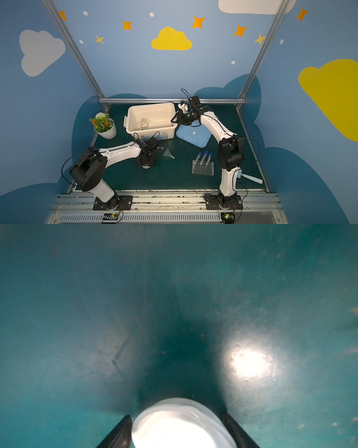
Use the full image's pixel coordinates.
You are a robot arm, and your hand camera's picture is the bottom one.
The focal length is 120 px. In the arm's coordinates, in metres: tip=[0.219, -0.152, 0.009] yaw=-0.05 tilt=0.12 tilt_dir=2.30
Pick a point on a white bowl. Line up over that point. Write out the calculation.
White bowl: at (180, 429)
Going straight down, the gripper lands at: (175, 417)
Error right in the picture ~ 0.004 m
Error up in the picture ~ 0.015 m, ignoring height (the point only appears below the landing spot because of the viewpoint)
Picture right, in the arm's axes = (cos(yaw), sin(yaw)) = (cos(-0.05), sin(-0.05)) = (0.999, -0.050)
Picture up, in the arm's axes = (-sin(yaw), cos(yaw)) = (0.050, 0.999)
Move = error right * picture right + error up * picture up = 0.004 * (0.999, -0.050) + 0.015 * (0.050, 0.999) = (0.005, 0.015) m
Target = tip + move = (0.219, -0.152) + (0.005, 0.015) = (0.224, -0.137) m
Length of the move = sqrt(0.005**2 + 0.015**2) = 0.016 m
Lined up to begin with (within 0.02 m)? 0.016 < 0.02, so yes
